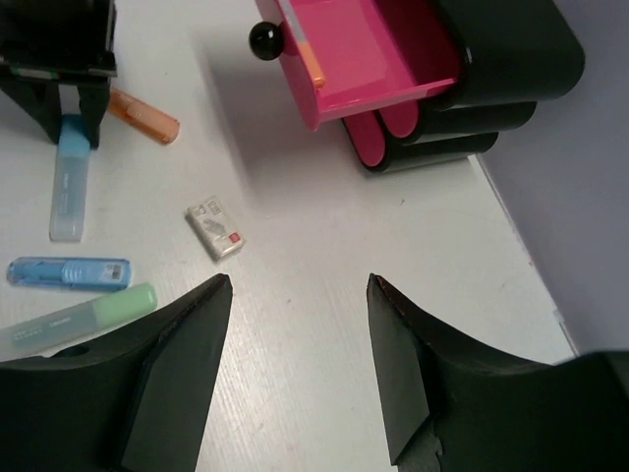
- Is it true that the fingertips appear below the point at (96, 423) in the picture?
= No
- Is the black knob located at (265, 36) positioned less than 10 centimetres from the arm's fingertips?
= No
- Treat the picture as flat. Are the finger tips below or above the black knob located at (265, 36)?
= Below
